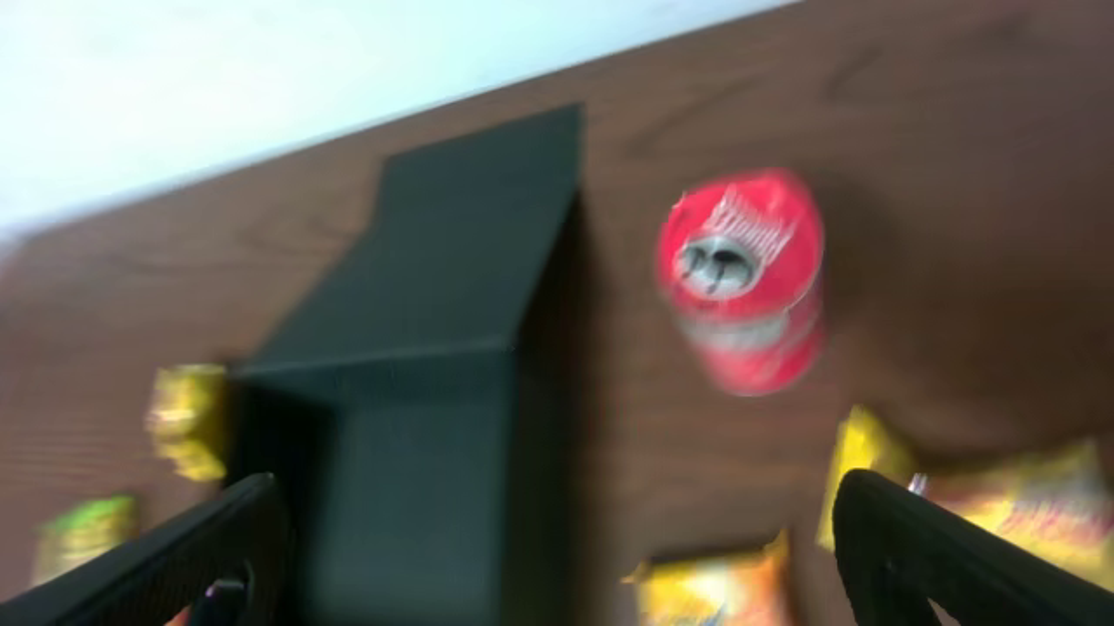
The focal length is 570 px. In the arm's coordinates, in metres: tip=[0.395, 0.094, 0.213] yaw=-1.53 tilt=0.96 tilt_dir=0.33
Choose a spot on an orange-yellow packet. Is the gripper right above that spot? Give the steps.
Orange-yellow packet: at (721, 590)
Going straight down, the gripper lands at: (718, 571)
Gap right in the image: about 0.001 m
Gap up in the image: about -0.007 m
Image right, in the arm's axes = (cos(yaw), sin(yaw)) = (cos(-1.53), sin(-1.53)) = (0.041, -0.999)
Image up, in the arm's axes = (-sin(yaw), cos(yaw)) = (0.999, 0.041)
Move = gap right * image right + gap up * image up = 0.001 * (0.041, -0.999) + (-0.007) * (0.999, 0.041) = (-0.007, -0.001) m
Goal = tip + move = (0.395, 0.094) + (-0.007, -0.001) = (0.388, 0.093) m
Distance to move = sqrt((-0.007)^2 + (-0.001)^2) = 0.007 m
Lined up (within 0.02 m)? 0.007 < 0.02, so yes
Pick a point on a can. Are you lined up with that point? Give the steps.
Can: at (740, 242)
Going straight down, the gripper lands at: (718, 571)
Gap right in the image: about 0.035 m
Gap up in the image: about 0.121 m
Image right, in the arm's axes = (cos(yaw), sin(yaw)) = (cos(-1.53), sin(-1.53)) = (0.041, -0.999)
Image up, in the arm's axes = (-sin(yaw), cos(yaw)) = (0.999, 0.041)
Move = gap right * image right + gap up * image up = 0.035 * (0.041, -0.999) + 0.121 * (0.999, 0.041) = (0.122, -0.030) m
Goal = tip + move = (0.395, 0.094) + (0.122, -0.030) = (0.517, 0.064) m
Distance to move = sqrt(0.122^2 + (-0.030)^2) = 0.126 m
Lined up (within 0.02 m)? 0.126 >= 0.02, so no
